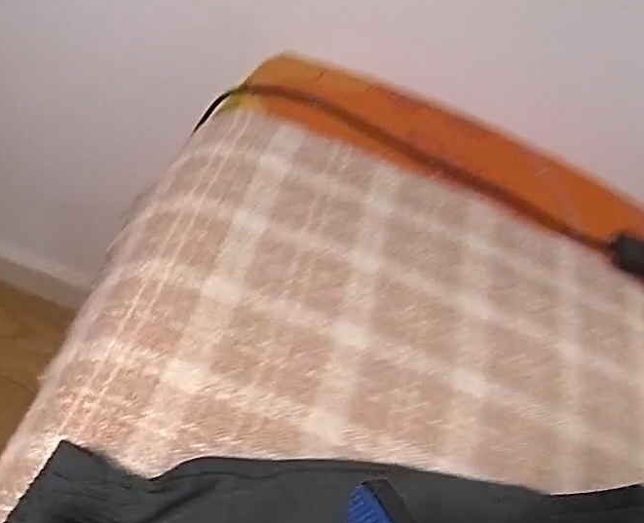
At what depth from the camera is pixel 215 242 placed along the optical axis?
222 millimetres

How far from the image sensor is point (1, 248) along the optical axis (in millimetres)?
543

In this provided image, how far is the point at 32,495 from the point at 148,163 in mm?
330

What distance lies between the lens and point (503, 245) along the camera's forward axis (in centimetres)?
27.2

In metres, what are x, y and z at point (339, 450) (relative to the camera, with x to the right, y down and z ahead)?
(0.007, 0.058, 0.181)

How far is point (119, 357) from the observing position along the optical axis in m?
0.178

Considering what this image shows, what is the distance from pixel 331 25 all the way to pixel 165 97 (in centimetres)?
13.0

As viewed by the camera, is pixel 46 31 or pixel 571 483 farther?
pixel 46 31

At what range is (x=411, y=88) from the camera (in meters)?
0.337

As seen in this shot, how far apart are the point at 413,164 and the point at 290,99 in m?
0.070

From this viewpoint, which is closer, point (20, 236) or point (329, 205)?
point (329, 205)

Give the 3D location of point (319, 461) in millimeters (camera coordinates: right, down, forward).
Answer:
(1, 57, 168)

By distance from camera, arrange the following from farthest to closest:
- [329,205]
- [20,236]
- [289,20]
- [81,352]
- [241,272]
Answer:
1. [20,236]
2. [289,20]
3. [329,205]
4. [241,272]
5. [81,352]

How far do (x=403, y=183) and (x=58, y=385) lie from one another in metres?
0.179

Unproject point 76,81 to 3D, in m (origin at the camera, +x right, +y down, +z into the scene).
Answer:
(-0.166, -0.131, 0.384)

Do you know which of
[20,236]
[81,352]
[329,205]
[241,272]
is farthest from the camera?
[20,236]

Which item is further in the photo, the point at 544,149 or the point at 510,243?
the point at 544,149

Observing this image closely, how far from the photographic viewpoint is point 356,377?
20.1cm

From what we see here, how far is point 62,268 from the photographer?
1.790 feet

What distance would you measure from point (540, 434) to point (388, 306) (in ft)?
0.251

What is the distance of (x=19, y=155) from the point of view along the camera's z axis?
448 mm

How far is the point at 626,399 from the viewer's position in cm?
23.5

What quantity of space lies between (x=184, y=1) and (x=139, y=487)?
28.3 cm
